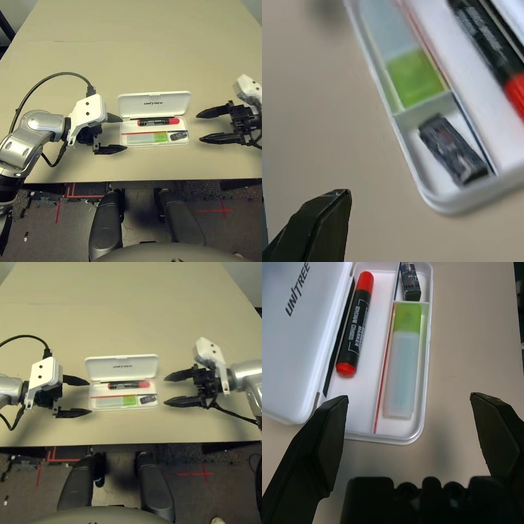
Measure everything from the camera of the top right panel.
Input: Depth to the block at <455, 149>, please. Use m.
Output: 0.199
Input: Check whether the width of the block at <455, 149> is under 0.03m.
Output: Yep
